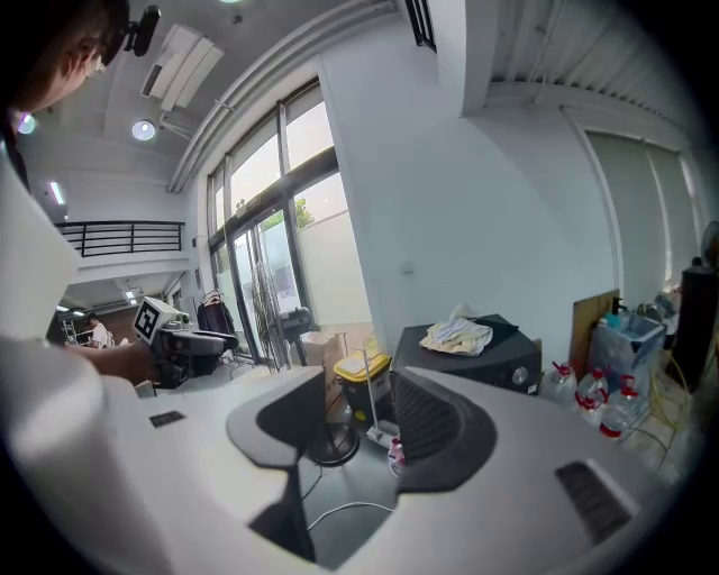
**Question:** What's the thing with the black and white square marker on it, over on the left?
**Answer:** It looks like another hand-held gripper, white and black with a fiducial marker on it.

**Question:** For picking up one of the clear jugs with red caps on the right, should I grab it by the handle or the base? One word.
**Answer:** Handle

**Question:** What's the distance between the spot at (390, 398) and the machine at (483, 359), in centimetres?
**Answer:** 103

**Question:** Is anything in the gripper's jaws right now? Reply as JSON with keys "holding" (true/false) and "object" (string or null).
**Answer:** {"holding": false, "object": null}

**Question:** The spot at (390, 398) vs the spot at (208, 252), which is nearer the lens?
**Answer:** spot at (390, 398)

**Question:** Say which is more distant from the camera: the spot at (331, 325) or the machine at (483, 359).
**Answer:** spot at (331, 325)

